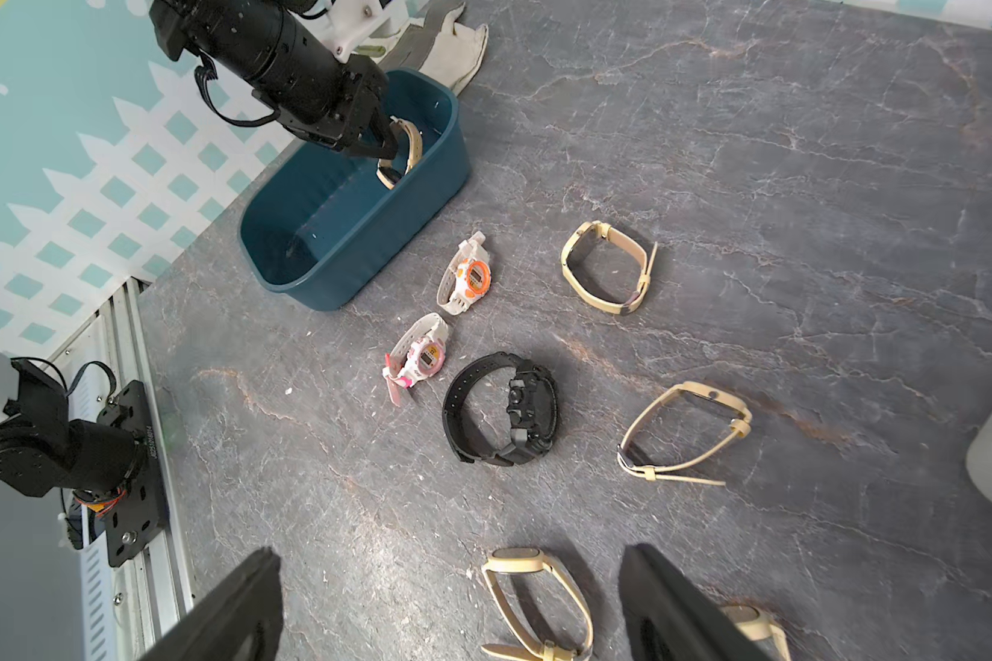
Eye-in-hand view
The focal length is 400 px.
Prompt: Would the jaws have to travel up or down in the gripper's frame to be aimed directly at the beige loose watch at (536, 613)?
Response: down

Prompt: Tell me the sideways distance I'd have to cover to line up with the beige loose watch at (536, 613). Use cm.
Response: right: 5.3cm

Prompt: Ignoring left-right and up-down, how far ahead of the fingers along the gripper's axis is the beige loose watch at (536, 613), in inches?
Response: about 3.7in

